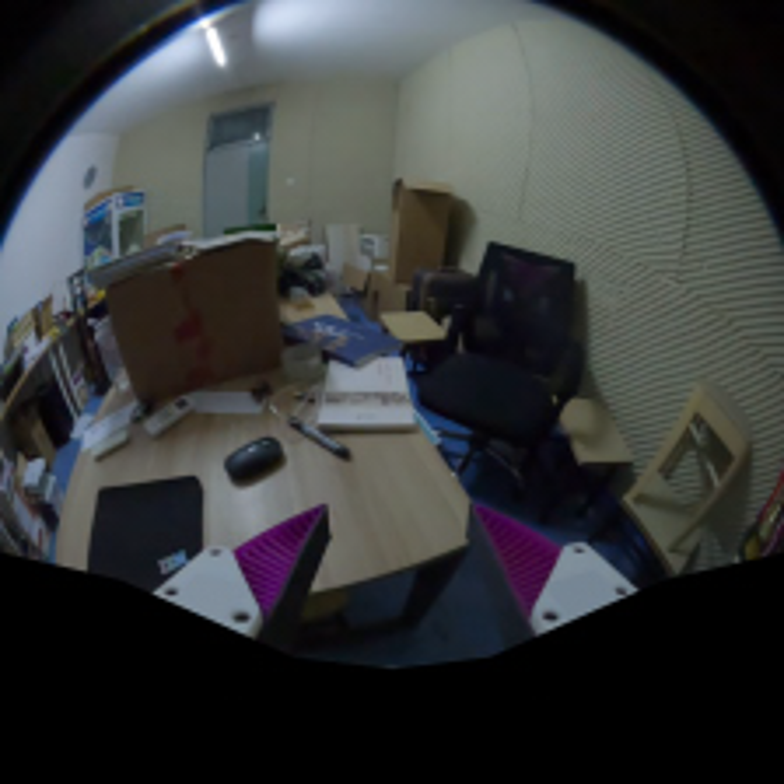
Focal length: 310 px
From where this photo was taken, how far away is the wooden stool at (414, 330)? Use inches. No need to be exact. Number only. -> 64
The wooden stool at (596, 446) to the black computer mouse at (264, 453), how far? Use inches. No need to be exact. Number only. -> 42
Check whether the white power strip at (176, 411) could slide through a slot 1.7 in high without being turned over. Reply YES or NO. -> YES
